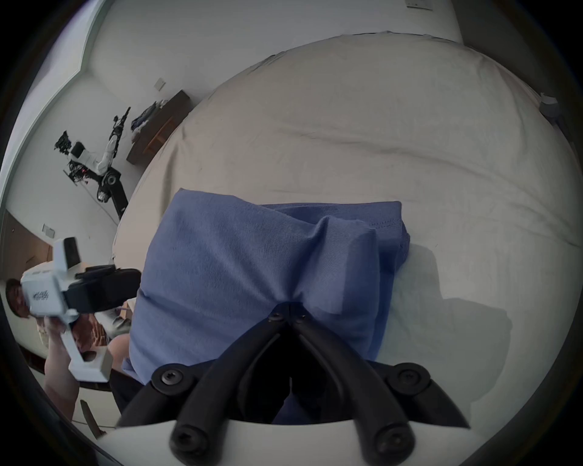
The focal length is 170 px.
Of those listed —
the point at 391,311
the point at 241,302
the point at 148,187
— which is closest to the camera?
the point at 391,311

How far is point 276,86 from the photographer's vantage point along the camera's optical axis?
0.325 m

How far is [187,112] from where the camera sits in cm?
126.8

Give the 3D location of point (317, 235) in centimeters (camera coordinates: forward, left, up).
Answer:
(9.7, -1.5, -0.1)

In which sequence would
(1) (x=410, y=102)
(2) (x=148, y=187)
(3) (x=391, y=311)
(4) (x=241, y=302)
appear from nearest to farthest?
1. (3) (x=391, y=311)
2. (4) (x=241, y=302)
3. (1) (x=410, y=102)
4. (2) (x=148, y=187)

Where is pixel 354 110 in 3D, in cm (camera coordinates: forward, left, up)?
(16.7, -7.7, 15.0)

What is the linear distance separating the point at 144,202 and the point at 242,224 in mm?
580

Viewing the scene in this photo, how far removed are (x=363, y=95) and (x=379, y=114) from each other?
6.2 cm

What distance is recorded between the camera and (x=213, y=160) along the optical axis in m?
0.269

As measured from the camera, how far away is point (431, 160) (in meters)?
0.104

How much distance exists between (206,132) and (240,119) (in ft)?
0.505

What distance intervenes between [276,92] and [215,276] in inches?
15.49

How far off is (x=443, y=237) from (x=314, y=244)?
87 millimetres

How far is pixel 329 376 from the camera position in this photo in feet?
0.153

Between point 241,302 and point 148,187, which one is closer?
point 241,302

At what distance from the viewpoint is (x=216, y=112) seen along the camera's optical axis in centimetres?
46.5

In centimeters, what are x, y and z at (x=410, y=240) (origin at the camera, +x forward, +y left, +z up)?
(9.5, -7.7, -0.4)

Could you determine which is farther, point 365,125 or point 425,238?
point 365,125

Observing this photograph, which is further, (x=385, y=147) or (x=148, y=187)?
(x=148, y=187)

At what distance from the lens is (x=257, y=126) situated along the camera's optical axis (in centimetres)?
25.1

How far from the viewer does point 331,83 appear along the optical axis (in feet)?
0.733

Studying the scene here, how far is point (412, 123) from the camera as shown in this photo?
12.4cm

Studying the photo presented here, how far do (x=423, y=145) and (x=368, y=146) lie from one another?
0.176 ft
